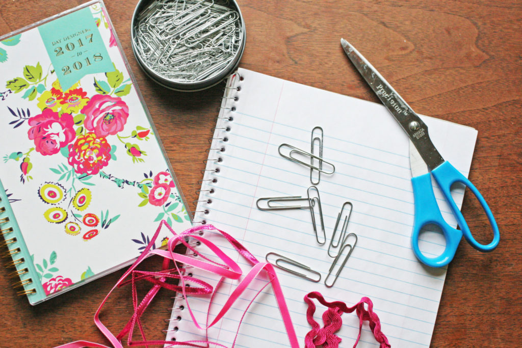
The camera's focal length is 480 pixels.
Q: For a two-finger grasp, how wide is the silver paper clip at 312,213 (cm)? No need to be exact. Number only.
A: 1
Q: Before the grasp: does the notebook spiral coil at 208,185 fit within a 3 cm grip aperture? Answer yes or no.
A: Yes.
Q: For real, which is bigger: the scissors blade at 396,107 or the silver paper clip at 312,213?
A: scissors blade
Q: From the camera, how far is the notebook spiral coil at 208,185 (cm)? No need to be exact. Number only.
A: 39
